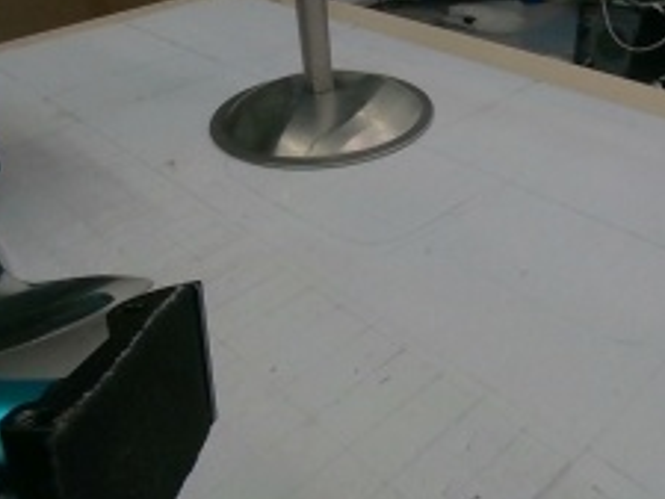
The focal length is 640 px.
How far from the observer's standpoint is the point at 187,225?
34.4cm

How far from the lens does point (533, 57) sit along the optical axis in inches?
19.71

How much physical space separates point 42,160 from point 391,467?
31.7cm

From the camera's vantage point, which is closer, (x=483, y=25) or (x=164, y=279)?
(x=164, y=279)

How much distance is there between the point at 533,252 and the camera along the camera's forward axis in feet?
0.971

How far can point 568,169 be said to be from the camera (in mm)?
355

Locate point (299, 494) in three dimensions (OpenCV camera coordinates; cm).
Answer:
(-1.0, 7.9, 20.5)

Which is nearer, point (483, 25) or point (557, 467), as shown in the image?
point (557, 467)

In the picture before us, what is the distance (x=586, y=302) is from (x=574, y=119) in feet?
0.608

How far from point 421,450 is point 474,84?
1.059ft

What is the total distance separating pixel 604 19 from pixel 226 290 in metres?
1.596

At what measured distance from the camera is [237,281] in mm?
300

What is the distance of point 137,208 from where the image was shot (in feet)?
1.193

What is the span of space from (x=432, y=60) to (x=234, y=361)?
0.340 meters

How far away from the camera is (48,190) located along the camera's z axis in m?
0.389

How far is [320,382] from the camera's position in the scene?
0.802 ft

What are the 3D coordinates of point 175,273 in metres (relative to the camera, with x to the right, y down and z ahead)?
(-0.073, 0.012, 0.311)

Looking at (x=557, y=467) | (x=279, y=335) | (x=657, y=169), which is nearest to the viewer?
(x=557, y=467)

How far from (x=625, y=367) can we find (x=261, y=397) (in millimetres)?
138

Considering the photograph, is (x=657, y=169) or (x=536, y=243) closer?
(x=536, y=243)

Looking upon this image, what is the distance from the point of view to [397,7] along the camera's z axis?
2875 millimetres

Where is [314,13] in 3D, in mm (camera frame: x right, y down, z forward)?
(-9, -141, 397)

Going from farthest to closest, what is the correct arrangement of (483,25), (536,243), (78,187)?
(483,25)
(78,187)
(536,243)
